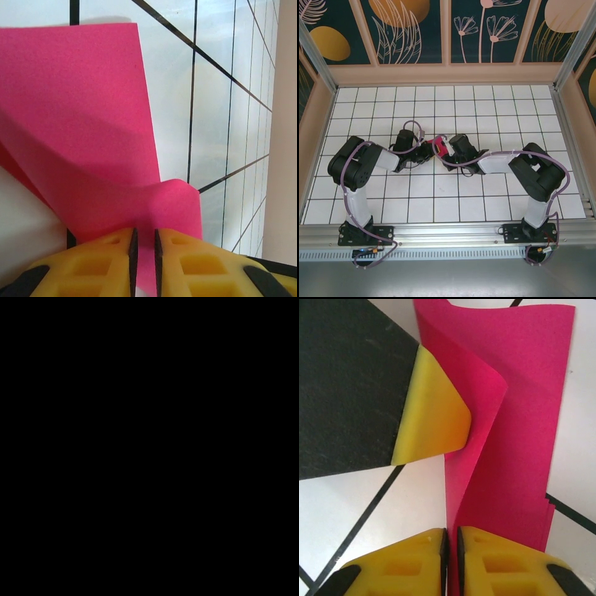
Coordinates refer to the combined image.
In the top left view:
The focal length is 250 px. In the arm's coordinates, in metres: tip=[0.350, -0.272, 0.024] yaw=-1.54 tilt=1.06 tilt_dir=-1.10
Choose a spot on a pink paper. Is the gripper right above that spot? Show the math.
Pink paper: pixel (69, 124)
Going straight down, the gripper lands at: (142, 238)
Offset right in the image: about -0.026 m
Offset up in the image: about 0.044 m
Image right, in the arm's axes = (cos(yaw), sin(yaw)) = (cos(-1.54), sin(-1.54)) = (0.031, -1.000)
Image up, in the arm's axes = (-sin(yaw), cos(yaw)) = (1.000, 0.031)
Move = offset right * image right + offset up * image up = -0.026 * (0.031, -1.000) + 0.044 * (1.000, 0.031) = (0.043, 0.027) m
Goal = tip + move = (0.350, -0.272) + (0.043, 0.027) = (0.393, -0.245) m
Length of the move = sqrt(0.043^2 + 0.027^2) = 0.051 m
Lined up (within 0.02 m)? 0.051 >= 0.02, so no
